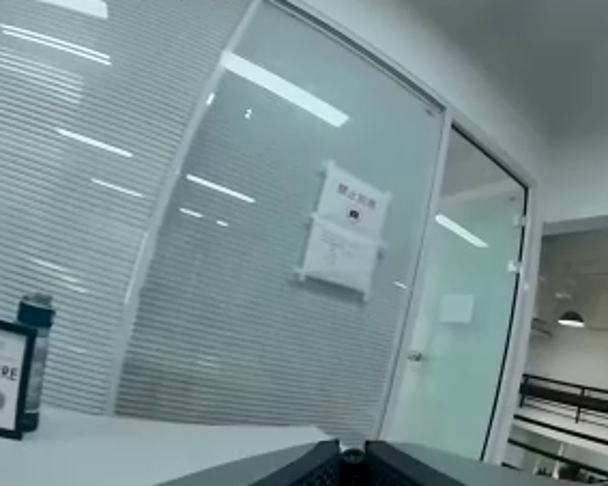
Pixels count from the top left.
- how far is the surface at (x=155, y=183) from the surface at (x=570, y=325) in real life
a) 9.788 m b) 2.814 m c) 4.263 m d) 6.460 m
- d) 6.460 m
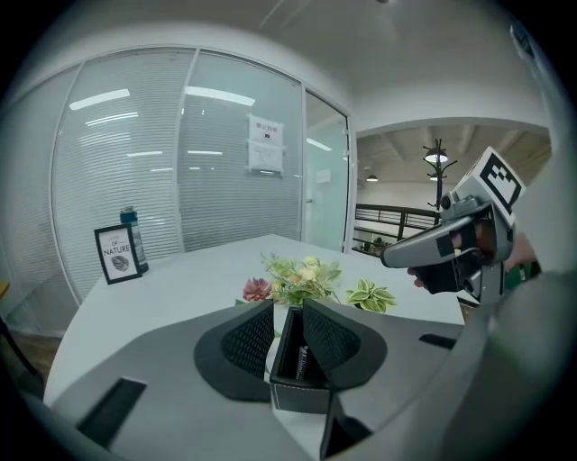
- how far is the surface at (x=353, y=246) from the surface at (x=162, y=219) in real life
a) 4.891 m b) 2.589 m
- b) 2.589 m
